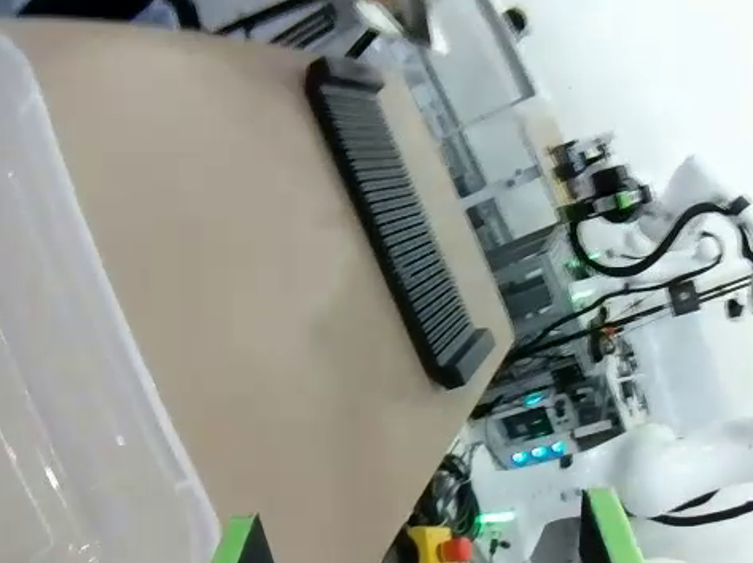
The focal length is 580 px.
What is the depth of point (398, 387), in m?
0.704
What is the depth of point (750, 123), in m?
3.388
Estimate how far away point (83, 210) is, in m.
0.373
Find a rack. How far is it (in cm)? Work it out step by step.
Position in the image: (394, 218)
Opposite edges: (331, 60), (469, 379)
Size in pixels = sqrt((469 - 331)**2 + (379 - 60)**2) = 348 px
Real size ~ 48.0 cm
Distance = focal length * real size / size in pixels = 580 * 48.0 / 348 = 80.0 cm
